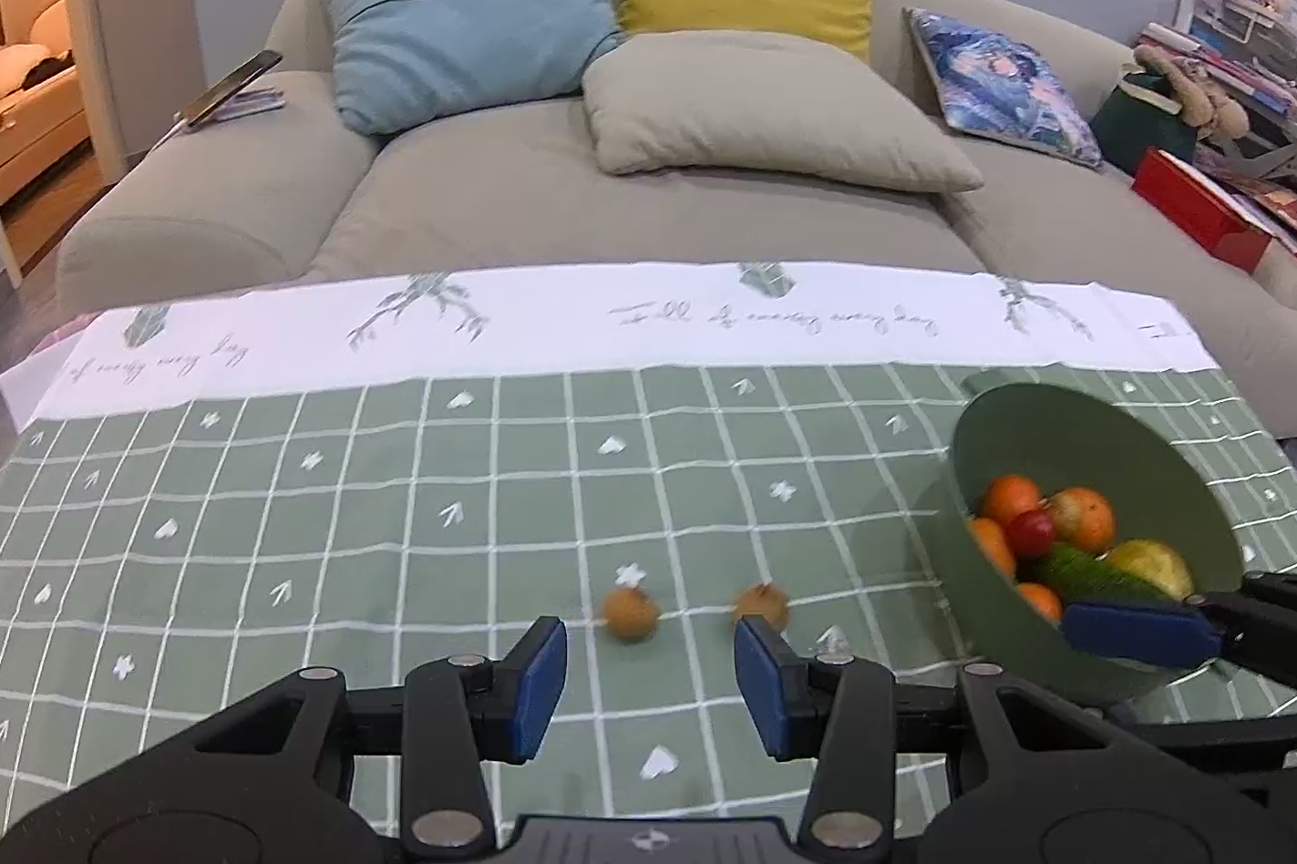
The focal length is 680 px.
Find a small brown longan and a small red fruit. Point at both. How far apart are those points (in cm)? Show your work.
Small brown longan: pixel (628, 611), depth ~ 31.2 cm
Small red fruit: pixel (1034, 533), depth ~ 31.8 cm
Gap across the image ~ 21.6 cm
Depth gap = 31.8 - 31.2 = 0.6 cm
Total distance = sqrt(gap across the image**2 + depth gap**2) = sqrt(21.6**2 + 0.6**2) = 21.6 cm
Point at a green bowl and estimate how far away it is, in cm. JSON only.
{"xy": [1064, 438], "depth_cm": 36.7}
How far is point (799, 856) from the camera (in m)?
0.06
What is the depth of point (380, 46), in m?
0.78
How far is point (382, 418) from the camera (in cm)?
42.0
